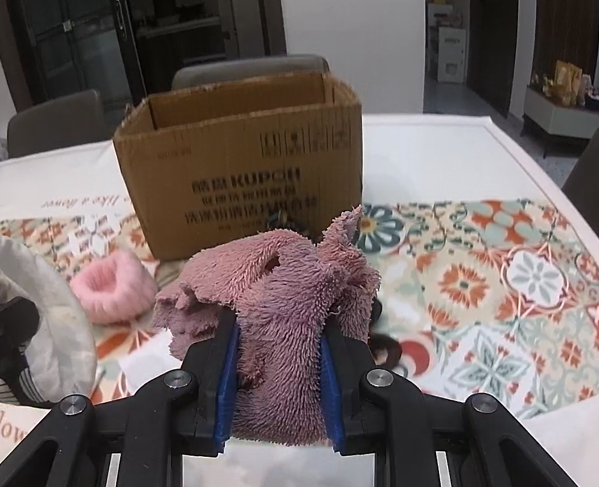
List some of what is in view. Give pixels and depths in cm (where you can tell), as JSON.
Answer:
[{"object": "fuzzy mauve towel", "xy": [283, 301], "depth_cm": 9.8}, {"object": "brown hair band", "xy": [388, 349]}]

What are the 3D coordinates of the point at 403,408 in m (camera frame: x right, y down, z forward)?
(0.023, 0.036, 0.069)

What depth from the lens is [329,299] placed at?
0.325 ft

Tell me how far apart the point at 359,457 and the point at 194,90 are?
1.368 ft

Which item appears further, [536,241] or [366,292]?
[536,241]

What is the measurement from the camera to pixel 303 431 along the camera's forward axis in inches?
3.94

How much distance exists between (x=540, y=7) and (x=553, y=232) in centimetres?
236.4

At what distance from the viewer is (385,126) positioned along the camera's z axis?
2.002ft

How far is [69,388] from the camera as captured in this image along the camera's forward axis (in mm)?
132

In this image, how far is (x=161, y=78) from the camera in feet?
10.259

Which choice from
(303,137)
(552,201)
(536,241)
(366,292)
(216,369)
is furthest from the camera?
(552,201)

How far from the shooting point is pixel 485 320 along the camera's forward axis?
0.287 m

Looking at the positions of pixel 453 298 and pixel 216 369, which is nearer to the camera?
pixel 216 369

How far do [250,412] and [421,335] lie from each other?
22.4 centimetres

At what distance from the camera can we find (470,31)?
2.730 metres

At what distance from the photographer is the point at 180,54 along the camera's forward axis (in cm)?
297.0

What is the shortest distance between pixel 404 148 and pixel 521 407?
0.430 metres

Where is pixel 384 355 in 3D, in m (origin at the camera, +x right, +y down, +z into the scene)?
(0.070, 0.092, 0.273)
